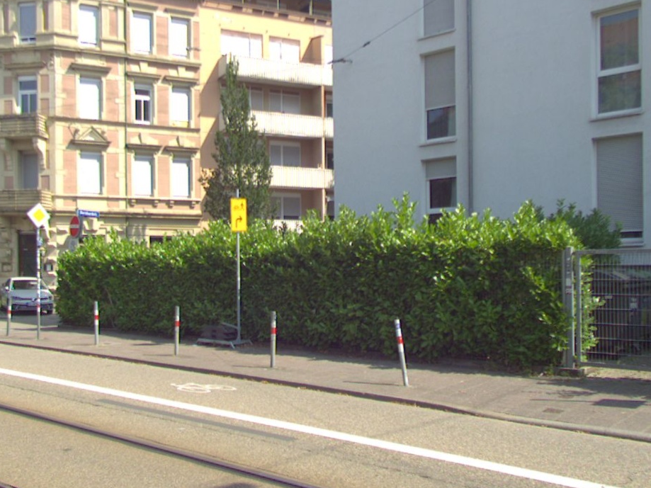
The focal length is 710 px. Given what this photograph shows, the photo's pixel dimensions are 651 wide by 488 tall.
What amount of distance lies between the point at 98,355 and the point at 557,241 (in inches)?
353

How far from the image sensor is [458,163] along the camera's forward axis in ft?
58.6

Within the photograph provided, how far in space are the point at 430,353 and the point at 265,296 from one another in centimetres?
377

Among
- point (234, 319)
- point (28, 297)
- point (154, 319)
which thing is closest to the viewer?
point (234, 319)

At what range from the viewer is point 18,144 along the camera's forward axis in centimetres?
3274

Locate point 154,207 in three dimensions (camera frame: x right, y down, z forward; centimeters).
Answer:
(-876, -179, 3540)

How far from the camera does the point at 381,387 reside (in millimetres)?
9962

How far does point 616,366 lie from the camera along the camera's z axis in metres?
11.1

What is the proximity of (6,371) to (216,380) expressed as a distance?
3.76m

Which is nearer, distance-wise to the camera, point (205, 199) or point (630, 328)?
point (630, 328)

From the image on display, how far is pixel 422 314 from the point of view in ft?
37.9

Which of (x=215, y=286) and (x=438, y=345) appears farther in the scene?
(x=215, y=286)

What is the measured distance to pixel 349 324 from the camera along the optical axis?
41.0ft

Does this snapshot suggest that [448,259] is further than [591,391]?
Yes

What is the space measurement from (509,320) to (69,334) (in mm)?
12278

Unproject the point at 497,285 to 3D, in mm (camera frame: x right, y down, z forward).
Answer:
(2592, 630, 11018)

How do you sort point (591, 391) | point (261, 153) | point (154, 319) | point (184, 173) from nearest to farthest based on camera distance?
point (591, 391), point (154, 319), point (261, 153), point (184, 173)

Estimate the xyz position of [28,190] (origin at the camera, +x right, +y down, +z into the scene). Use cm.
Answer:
(-1462, -257, 3378)

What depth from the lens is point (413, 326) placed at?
1161 centimetres

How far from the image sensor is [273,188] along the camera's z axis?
3765 centimetres

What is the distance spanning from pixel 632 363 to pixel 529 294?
8.01 ft

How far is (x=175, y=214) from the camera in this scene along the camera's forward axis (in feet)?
118

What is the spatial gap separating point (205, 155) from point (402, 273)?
2658 centimetres
